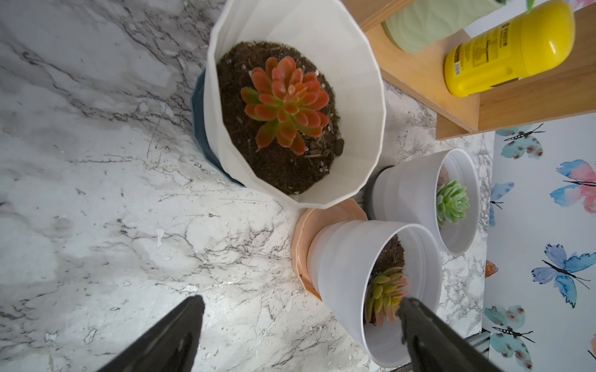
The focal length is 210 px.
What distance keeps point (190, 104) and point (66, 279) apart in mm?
170

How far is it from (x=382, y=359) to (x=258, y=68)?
0.853 ft

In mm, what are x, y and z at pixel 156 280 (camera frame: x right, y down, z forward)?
(-136, 81, 197)

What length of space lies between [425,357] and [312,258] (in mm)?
185

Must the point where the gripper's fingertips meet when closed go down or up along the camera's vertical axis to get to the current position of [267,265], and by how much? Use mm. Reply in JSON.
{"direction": "down", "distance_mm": 37}

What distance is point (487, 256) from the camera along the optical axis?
0.698 m

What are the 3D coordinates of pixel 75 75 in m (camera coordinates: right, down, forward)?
(-0.180, -0.086, 0.167)

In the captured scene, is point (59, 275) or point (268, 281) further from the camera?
point (268, 281)

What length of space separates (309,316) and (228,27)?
31.1 cm

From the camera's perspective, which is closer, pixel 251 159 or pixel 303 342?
pixel 251 159

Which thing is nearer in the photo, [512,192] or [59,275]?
[59,275]

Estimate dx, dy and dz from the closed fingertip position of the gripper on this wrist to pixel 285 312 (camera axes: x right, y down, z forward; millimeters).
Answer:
(-21, 99, 176)

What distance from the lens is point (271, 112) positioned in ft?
0.484

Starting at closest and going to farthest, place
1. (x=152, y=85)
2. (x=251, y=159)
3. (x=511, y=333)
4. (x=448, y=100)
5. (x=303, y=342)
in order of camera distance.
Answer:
(x=251, y=159), (x=152, y=85), (x=303, y=342), (x=448, y=100), (x=511, y=333)

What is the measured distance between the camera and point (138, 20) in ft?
0.617

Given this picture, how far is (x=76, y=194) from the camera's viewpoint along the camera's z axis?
168mm

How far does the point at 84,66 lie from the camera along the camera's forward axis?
0.170 metres

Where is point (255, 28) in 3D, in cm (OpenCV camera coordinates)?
(-3.4, -11.2, 15.5)

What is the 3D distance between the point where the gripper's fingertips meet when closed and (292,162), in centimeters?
11.3

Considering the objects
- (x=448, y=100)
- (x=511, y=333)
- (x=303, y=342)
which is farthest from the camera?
(x=511, y=333)

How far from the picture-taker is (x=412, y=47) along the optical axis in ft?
0.839

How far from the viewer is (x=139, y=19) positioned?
0.188 m

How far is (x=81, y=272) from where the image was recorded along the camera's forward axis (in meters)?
0.170

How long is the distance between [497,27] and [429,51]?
79mm

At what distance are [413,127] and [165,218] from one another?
44.7cm

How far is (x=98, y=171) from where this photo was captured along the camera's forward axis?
0.573ft

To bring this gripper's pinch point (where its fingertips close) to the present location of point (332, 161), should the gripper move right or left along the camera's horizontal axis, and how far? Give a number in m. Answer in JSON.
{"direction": "right", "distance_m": 0.032}
